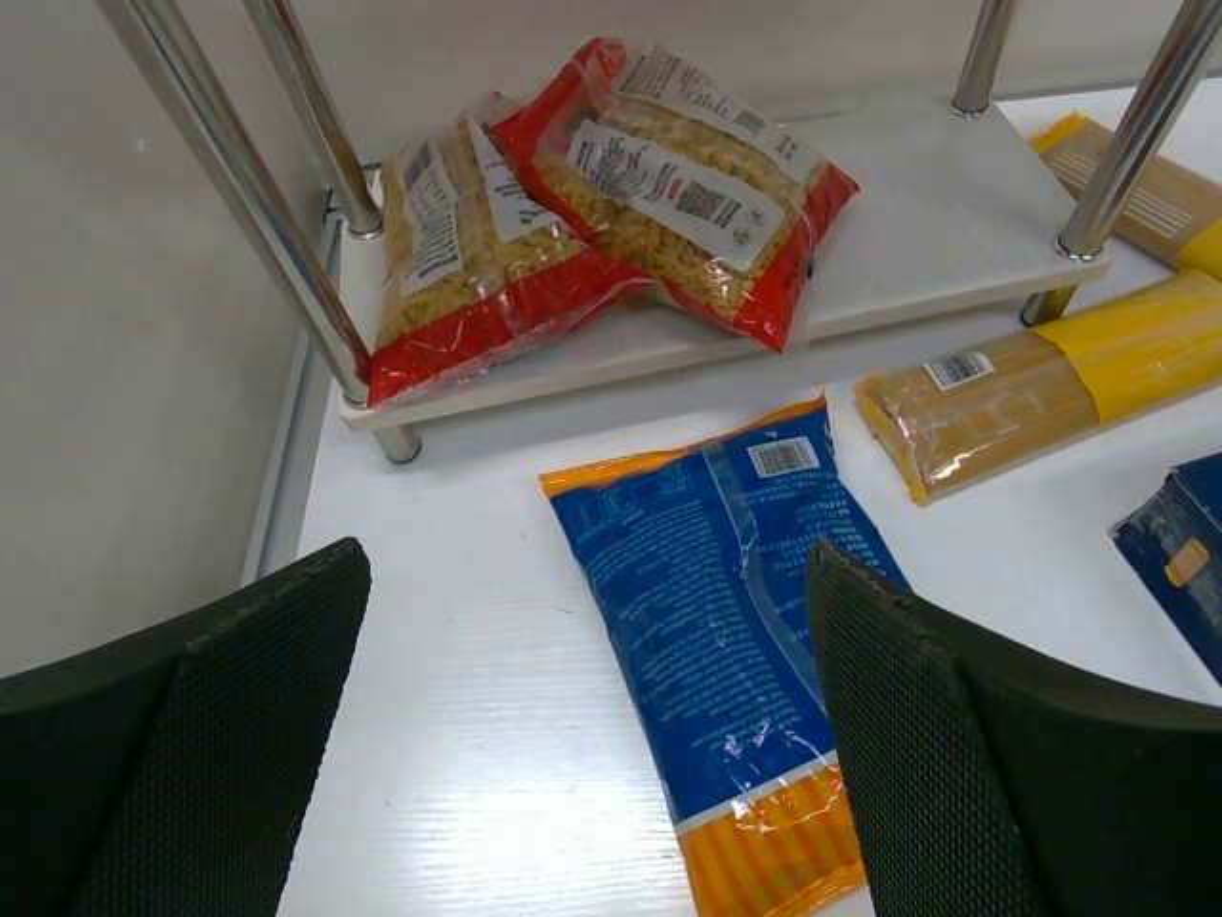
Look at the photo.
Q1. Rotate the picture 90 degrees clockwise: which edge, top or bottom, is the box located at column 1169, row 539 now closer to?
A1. bottom

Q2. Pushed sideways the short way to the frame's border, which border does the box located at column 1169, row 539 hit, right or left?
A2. right

